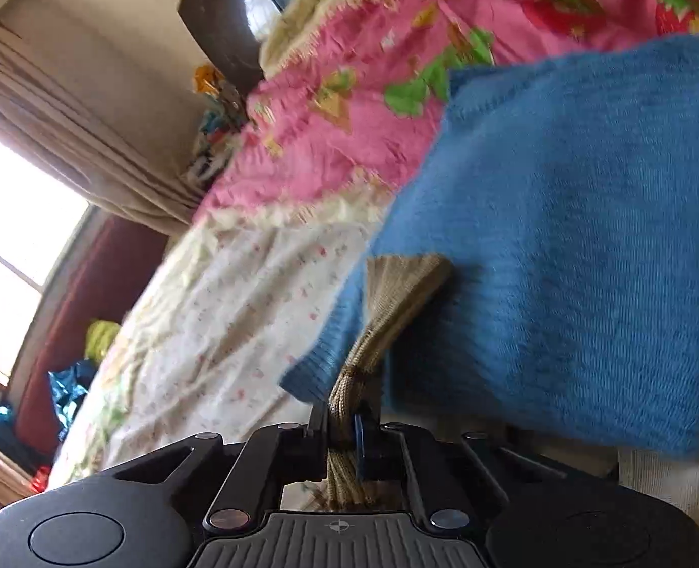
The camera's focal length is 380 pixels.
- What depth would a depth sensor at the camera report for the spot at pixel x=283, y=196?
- I'd say 0.513 m.
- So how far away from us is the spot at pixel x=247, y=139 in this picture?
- Looks like 0.690 m.
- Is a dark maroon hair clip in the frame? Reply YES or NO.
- NO.
